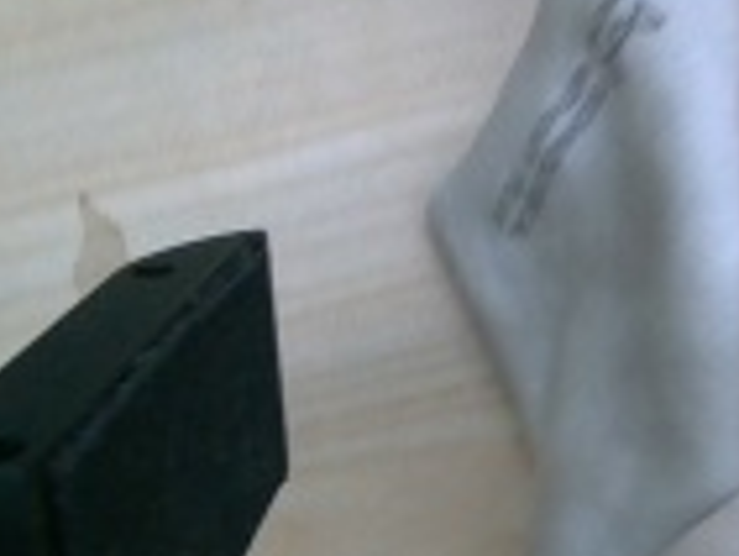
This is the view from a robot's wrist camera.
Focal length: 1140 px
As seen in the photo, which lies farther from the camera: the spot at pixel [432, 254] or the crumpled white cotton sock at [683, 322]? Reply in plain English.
Comparing the crumpled white cotton sock at [683, 322] and the spot at pixel [432, 254], the more distant object is the spot at pixel [432, 254].
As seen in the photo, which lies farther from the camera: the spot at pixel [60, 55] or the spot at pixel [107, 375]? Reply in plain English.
Comparing the spot at pixel [107, 375] and the spot at pixel [60, 55], the more distant object is the spot at pixel [60, 55].
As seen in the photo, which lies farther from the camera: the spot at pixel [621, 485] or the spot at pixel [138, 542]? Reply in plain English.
Comparing the spot at pixel [138, 542] and the spot at pixel [621, 485], the more distant object is the spot at pixel [621, 485].
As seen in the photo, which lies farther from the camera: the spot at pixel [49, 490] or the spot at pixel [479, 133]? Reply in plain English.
Comparing the spot at pixel [479, 133] and the spot at pixel [49, 490], the more distant object is the spot at pixel [479, 133].
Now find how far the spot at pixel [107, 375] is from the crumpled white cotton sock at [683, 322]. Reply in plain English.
A string stretched from the crumpled white cotton sock at [683, 322] to the spot at pixel [107, 375] would measure 0.07 meters.
